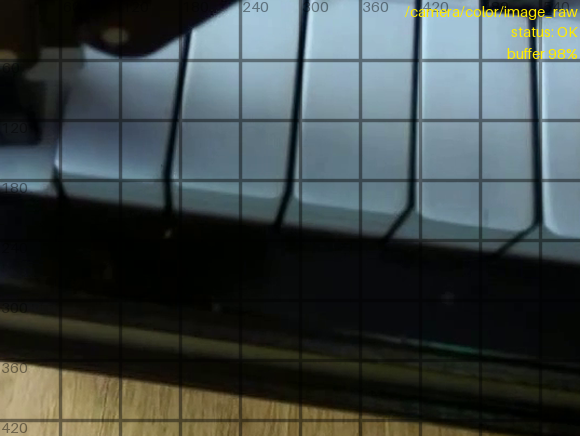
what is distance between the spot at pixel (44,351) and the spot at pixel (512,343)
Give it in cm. 11
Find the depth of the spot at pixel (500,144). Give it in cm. 17
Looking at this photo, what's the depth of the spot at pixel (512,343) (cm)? 17
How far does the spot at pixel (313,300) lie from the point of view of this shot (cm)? 17
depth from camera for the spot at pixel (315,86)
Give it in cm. 17
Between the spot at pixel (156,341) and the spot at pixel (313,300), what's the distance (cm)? 4
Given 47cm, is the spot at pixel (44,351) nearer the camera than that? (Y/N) Y.
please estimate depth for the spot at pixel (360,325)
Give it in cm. 17
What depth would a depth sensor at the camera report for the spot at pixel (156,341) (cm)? 19
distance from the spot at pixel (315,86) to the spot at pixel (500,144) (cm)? 4
